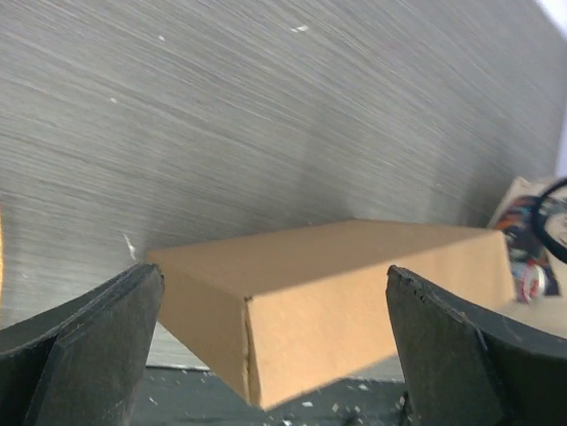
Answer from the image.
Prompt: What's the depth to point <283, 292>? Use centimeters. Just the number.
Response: 22.0

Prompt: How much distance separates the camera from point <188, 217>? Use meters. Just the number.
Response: 0.378

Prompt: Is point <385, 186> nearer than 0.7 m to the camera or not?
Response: yes

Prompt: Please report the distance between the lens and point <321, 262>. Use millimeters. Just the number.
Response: 280

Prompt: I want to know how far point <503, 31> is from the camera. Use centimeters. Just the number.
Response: 68.4

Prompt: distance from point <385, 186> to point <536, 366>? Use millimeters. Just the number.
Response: 480

